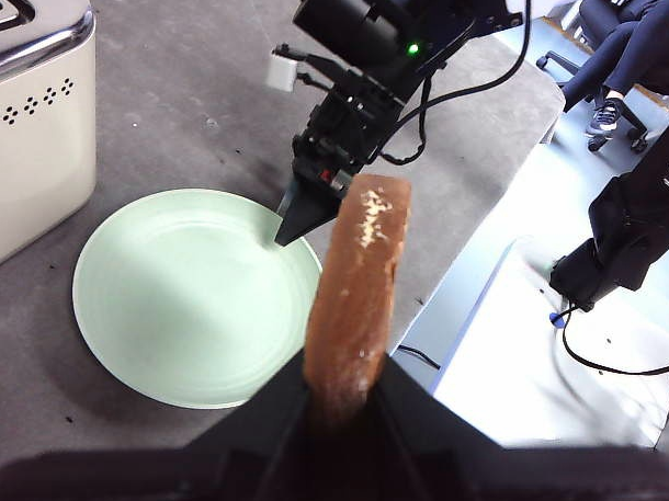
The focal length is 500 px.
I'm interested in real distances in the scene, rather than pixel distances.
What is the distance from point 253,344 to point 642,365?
433 mm

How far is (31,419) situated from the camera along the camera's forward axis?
33.4 cm

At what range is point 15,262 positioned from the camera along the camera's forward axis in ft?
1.269

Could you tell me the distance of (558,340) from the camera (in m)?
0.536

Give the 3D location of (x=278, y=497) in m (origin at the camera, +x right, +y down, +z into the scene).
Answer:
(-0.009, 0.040, 0.080)

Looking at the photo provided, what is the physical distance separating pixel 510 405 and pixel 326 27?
1.203 ft

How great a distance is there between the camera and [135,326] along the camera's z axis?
385 mm

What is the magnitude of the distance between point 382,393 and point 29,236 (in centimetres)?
36.4

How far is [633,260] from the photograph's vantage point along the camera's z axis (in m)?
0.494

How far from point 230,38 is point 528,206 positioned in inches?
64.05

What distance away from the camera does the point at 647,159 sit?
473mm

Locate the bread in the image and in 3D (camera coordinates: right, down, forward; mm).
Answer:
[358, 280], at (5, 6, 98)

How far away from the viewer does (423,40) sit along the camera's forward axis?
34.9 cm

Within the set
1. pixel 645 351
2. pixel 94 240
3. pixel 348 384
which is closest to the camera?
pixel 348 384

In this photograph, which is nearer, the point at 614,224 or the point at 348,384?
the point at 348,384

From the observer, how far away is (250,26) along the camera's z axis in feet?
2.177

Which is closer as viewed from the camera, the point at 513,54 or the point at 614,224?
the point at 614,224

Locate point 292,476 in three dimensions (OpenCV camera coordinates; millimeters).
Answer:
(-8, 40, 89)
